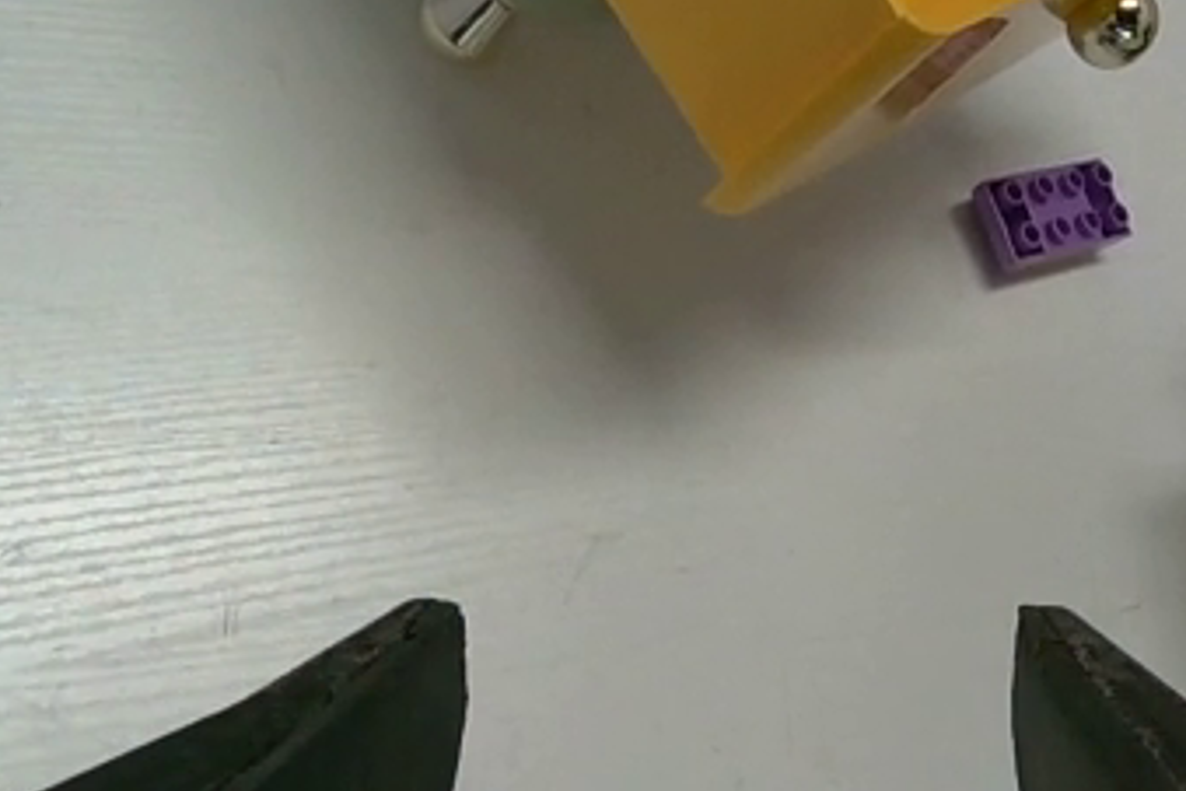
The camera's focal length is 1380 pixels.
<question>With the camera turning leftward, would whatever is at the centre of the current view leave the shot earlier or later than the purple brick @ <1044, 218>?</question>
<answer>later</answer>
<question>Going by the picture, should the purple brick @ <1044, 218> be shifted right or left to make it less off-centre?</question>
<answer>left</answer>
